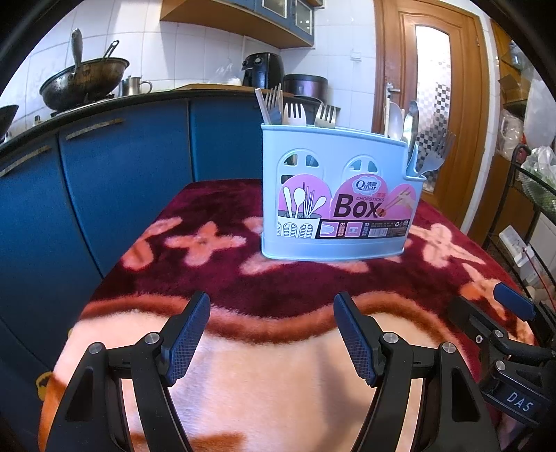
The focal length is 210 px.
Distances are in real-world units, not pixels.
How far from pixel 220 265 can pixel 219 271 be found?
0.038ft

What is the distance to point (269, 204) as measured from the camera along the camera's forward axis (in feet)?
0.698

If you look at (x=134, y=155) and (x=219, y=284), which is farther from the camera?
(x=134, y=155)

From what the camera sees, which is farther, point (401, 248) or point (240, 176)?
point (240, 176)

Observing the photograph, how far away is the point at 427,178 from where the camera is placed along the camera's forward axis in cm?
123.0

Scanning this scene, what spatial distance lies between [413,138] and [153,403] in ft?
1.060

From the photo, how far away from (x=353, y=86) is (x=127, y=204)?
1.582m

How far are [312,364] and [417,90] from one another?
1.670 metres

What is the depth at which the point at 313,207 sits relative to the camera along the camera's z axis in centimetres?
20.7

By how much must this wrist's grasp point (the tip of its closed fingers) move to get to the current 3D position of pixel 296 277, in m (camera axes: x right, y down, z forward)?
(0.023, 0.004, 0.075)

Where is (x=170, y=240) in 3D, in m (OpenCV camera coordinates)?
(-0.137, 0.003, 0.261)

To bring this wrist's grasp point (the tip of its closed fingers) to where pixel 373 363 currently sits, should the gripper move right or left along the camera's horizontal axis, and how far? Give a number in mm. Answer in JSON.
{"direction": "right", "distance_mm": 37}

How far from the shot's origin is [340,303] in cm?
10.5

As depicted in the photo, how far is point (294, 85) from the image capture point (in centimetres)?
117.1

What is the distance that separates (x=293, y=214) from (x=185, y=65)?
3.921ft

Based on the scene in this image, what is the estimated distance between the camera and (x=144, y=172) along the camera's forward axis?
479 millimetres

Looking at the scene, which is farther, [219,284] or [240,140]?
[240,140]

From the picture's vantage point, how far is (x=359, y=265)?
22.1 centimetres

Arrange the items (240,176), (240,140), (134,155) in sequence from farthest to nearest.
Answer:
(240,176)
(240,140)
(134,155)

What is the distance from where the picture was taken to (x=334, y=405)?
0.099 m

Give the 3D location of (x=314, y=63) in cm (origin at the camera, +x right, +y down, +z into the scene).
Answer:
(31.8, -136.3, 124.0)

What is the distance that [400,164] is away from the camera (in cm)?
18.3

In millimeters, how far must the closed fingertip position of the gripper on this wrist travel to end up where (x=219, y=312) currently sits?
59

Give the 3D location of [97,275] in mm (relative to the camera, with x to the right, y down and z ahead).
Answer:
(-478, 103, 433)

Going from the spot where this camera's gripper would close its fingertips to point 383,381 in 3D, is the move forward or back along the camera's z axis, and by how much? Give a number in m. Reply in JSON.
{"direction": "back", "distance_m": 0.079}

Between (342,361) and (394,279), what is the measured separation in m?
0.116

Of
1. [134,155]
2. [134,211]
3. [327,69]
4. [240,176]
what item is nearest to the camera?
[134,155]
